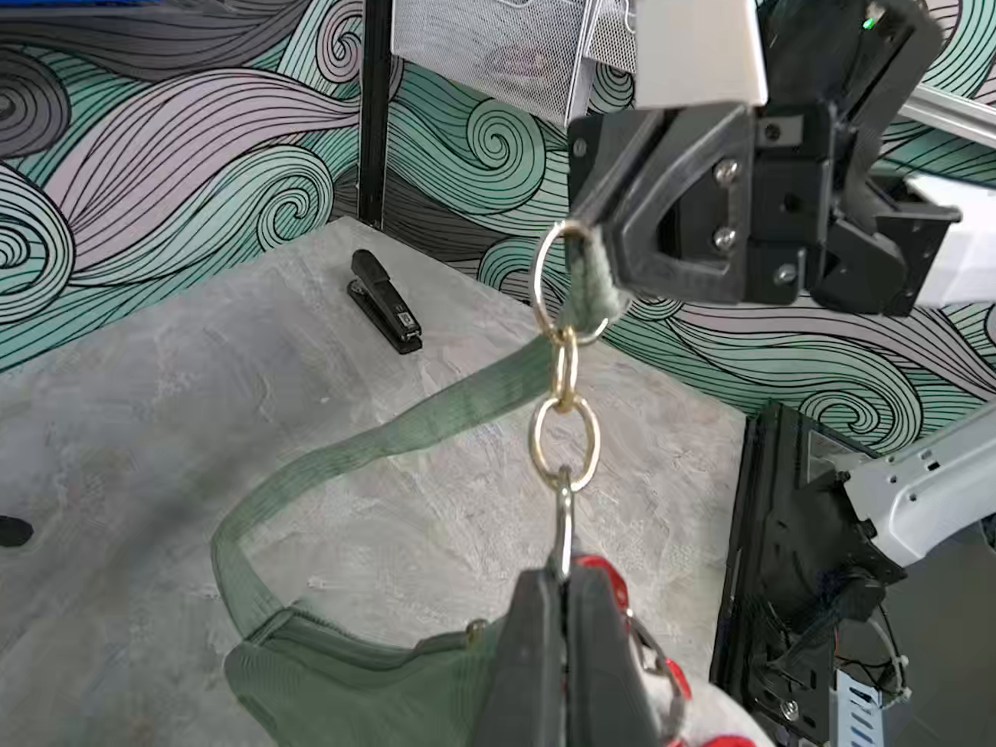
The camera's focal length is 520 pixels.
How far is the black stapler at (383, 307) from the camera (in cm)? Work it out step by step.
Actual size ≈ 15.4 cm
Opposite edges: (351, 258), (413, 351)
Size in the image = √((413 - 351)² + (351 - 258)²) = 112 px
Depth = focal length · actual size / size in the image = 520 · 15.4 / 112 = 71.5 cm
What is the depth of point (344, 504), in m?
0.480
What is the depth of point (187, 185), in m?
0.623
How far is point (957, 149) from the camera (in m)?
0.548
